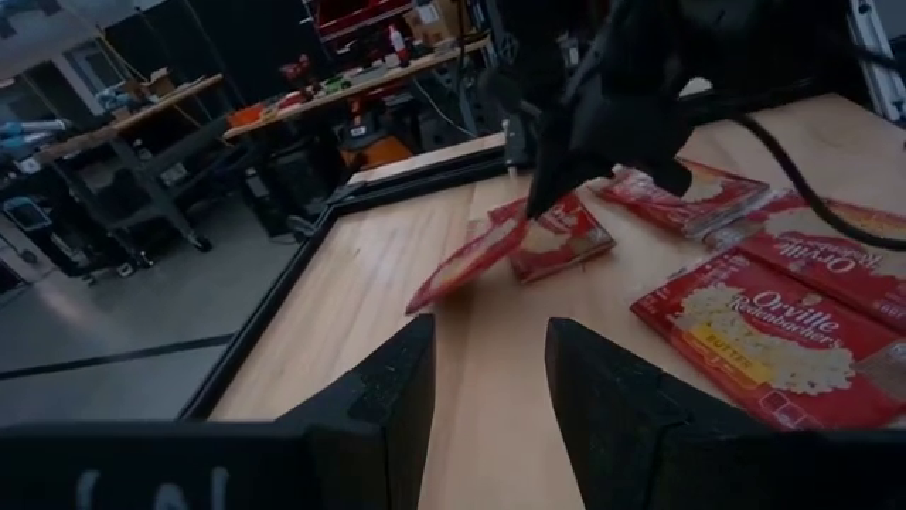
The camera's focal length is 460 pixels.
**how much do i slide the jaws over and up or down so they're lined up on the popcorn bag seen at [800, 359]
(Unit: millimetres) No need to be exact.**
206 mm right, 101 mm down

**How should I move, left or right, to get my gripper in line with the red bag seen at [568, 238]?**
right

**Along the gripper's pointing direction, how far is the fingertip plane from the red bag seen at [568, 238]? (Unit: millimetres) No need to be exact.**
366 mm

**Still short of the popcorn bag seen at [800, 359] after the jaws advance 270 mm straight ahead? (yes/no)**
no

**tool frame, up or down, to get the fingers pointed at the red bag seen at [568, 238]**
down

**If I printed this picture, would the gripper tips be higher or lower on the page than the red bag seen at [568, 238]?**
lower

